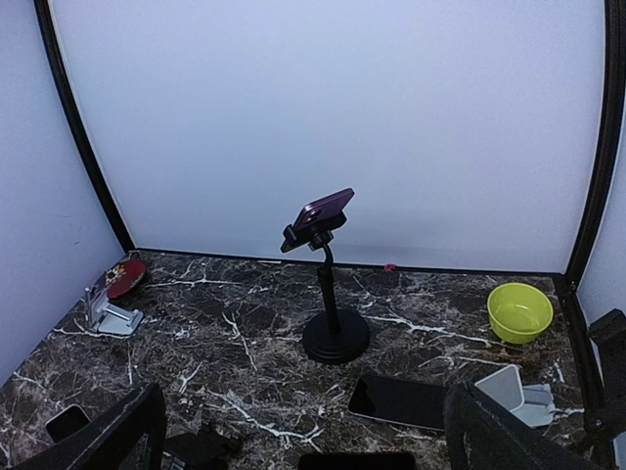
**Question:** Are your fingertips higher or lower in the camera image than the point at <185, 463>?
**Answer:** In the camera image, the fingertips appear higher than the point at <185, 463>.

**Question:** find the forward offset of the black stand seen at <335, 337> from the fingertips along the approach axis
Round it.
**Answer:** That'd be 34cm.

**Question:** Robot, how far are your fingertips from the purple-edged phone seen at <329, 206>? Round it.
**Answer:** My estimate: 30cm.

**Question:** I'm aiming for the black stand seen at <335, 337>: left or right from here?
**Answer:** Easy: right.

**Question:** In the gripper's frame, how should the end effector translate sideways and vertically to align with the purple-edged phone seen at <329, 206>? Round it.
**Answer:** Move the gripper 3cm to the right and 5cm down.

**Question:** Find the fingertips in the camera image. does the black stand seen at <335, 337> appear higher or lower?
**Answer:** The black stand seen at <335, 337> is higher in the camera image.

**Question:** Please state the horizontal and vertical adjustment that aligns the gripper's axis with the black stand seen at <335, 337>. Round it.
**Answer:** The in-plane displacement from the gripper axis to the black stand seen at <335, 337> amounts to 5cm to the right and 28cm down.

